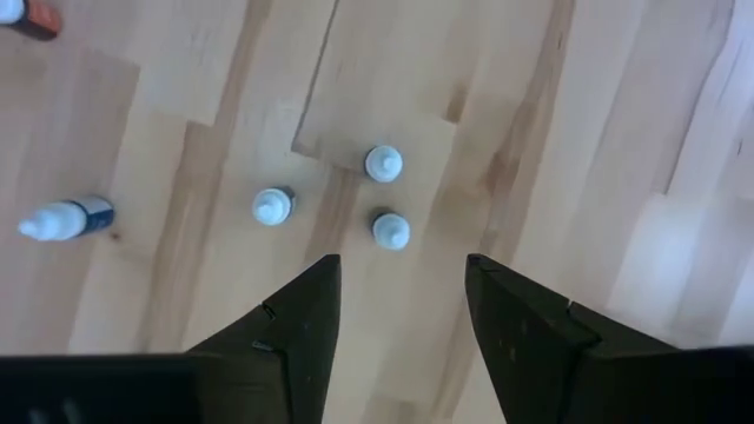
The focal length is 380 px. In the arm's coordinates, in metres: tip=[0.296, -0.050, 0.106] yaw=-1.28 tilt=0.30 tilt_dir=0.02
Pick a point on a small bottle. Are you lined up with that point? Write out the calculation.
Small bottle: pixel (68, 218)
Where the gripper would land: (382, 238)
Offset right in the picture ~ -0.146 m
Offset up in the picture ~ 0.010 m
Picture right, in the arm's axes = (cos(yaw), sin(yaw)) = (cos(-1.28), sin(-1.28)) = (0.287, -0.958)
Picture up, in the arm's axes = (-sin(yaw), cos(yaw)) = (0.958, 0.287)
Move = offset right * picture right + offset up * picture up = -0.146 * (0.287, -0.958) + 0.010 * (0.958, 0.287) = (-0.032, 0.143) m
New position = tip + move = (0.296, -0.050) + (-0.032, 0.143) = (0.264, 0.093) m
Length of the move = sqrt((-0.032)**2 + 0.143**2) = 0.147 m
Lined up (within 0.02 m)? 0.147 >= 0.02, so no
